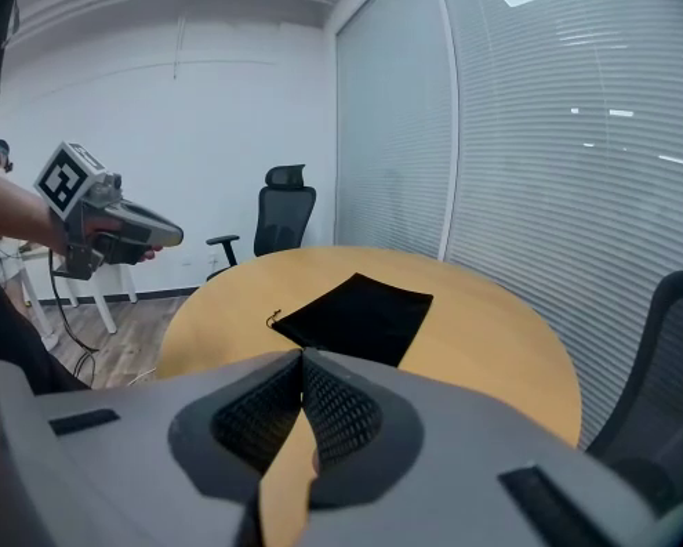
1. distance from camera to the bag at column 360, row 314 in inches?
18.9 inches.
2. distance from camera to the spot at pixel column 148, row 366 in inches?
36.6 inches.
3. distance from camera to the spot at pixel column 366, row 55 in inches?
36.5 inches.
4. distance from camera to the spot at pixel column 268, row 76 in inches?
45.7 inches.
